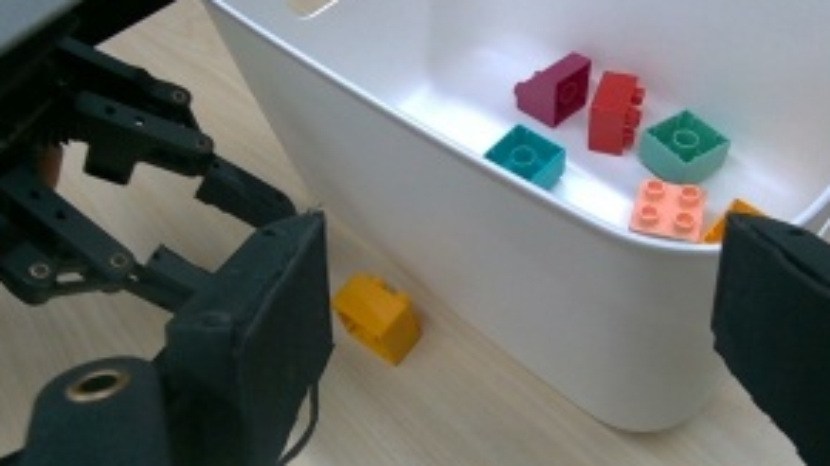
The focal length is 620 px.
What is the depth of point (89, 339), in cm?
31.7
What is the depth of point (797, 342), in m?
0.07
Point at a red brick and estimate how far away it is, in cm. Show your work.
Pixel: (612, 112)
Edge pixels: (615, 75), (615, 154)
Apparent span = 154 - 75 = 79 px
Physical span: about 4.3 cm
Distance = focal length * physical span / apparent span = 620 * 4.3 / 79 = 33.7 cm
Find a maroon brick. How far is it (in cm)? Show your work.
Pixel: (552, 86)
Edge pixels: (527, 112), (588, 71)
Apparent span = sqrt((588 - 527)^2 + (112 - 71)^2) = 73 px
Physical span: about 4.1 cm
Distance = focal length * physical span / apparent span = 620 * 4.1 / 73 = 34.8 cm
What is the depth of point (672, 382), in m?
0.20
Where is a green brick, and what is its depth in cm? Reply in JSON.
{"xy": [683, 143], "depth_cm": 32.2}
